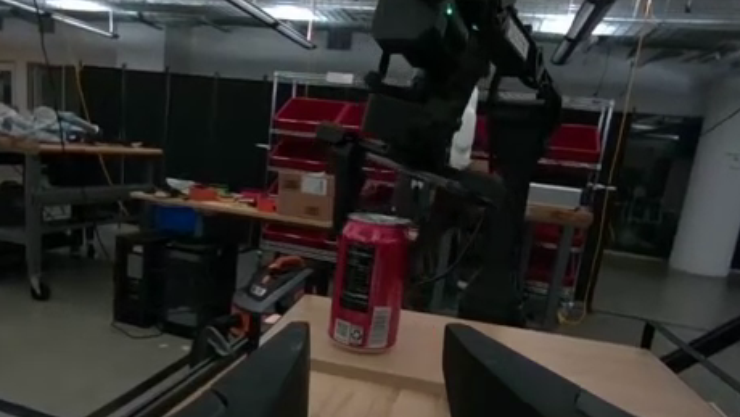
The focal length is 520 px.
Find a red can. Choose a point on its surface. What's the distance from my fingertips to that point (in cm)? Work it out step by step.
Where the fingertips would meet: pixel (381, 350), depth: about 11.0 cm
Red can: pixel (374, 237), depth: about 45.7 cm
Ahead = object depth - fingertip depth = 45.7 - 11.0 = 34.7 cm
Right of the fingertips: about 2.6 cm
Down from the fingertips: about -3.8 cm
Straight-line distance = sqrt(ahead^2 + right^2 + down^2) = sqrt(34.7^2 + 2.6^2 + (-3.8)^2) = 35.0 cm
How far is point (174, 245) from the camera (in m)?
3.070
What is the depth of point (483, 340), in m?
0.095
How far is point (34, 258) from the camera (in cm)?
334.9
